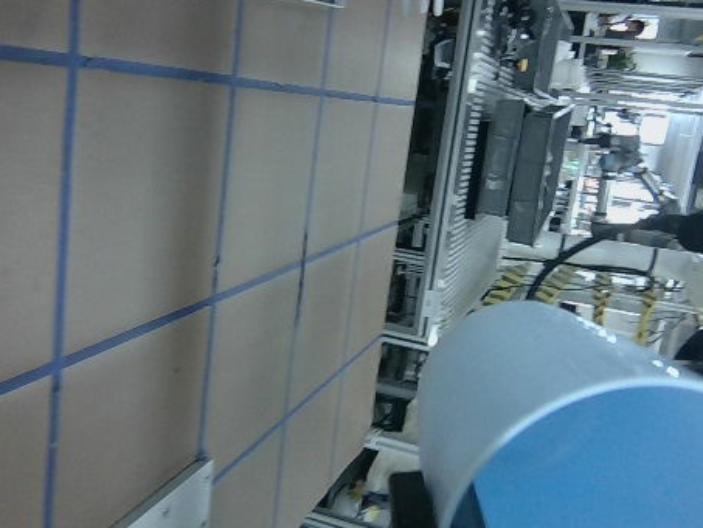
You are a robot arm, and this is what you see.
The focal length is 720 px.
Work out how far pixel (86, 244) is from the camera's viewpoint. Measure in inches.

The depth is 25.9 in.

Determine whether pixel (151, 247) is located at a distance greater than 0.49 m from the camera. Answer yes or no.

Yes

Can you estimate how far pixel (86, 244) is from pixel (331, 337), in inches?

Best guess: 26.0 in.

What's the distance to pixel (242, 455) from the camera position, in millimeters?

Roughly 1038 mm.

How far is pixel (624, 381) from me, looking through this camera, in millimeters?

I'd estimate 138 mm.

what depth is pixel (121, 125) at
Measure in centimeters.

67.1 cm or so.

